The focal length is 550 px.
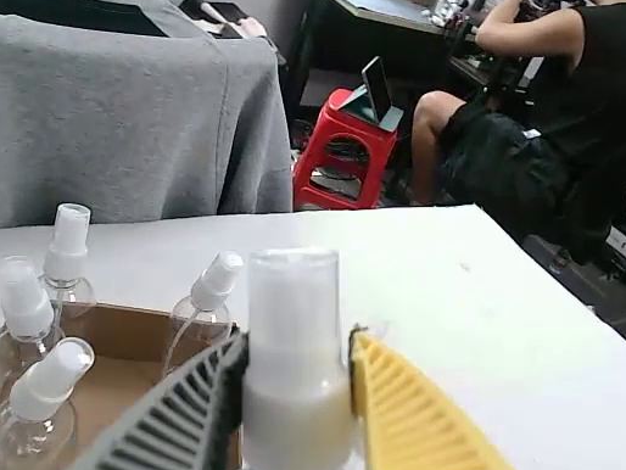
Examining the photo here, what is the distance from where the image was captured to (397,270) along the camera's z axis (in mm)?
647

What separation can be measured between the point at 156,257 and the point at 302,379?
45.4 cm

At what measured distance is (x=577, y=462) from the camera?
54.1cm

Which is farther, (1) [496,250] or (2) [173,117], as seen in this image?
(1) [496,250]

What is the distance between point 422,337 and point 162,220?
0.300m

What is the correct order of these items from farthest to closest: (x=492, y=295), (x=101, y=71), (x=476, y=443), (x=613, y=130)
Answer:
(x=613, y=130), (x=492, y=295), (x=101, y=71), (x=476, y=443)

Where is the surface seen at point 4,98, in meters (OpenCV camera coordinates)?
(-0.259, -0.115, 0.458)

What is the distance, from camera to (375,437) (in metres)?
0.095

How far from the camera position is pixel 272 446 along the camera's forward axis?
0.378 feet

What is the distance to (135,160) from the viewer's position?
53.7 centimetres

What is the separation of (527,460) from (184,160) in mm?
438

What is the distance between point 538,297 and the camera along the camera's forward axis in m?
0.724

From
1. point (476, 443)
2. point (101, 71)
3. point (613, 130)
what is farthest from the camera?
point (613, 130)

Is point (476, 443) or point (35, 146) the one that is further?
point (35, 146)

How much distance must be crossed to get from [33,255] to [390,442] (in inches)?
18.80

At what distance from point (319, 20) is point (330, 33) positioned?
0.072 m

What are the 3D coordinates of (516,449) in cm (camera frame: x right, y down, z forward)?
(18.9, 19.9, 52.4)

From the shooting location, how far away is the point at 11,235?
0.502 metres

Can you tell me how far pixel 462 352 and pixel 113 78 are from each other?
440 millimetres

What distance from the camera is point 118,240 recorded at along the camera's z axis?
0.545m

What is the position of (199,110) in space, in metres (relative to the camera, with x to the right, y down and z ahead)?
(-0.113, -0.124, 0.544)

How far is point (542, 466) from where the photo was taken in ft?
1.711

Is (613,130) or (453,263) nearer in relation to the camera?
(453,263)
